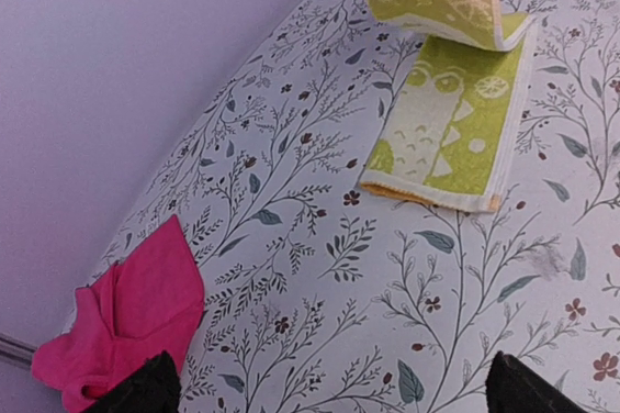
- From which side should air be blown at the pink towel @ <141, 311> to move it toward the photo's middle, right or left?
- left
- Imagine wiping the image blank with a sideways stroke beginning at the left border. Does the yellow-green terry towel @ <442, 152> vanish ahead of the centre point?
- no
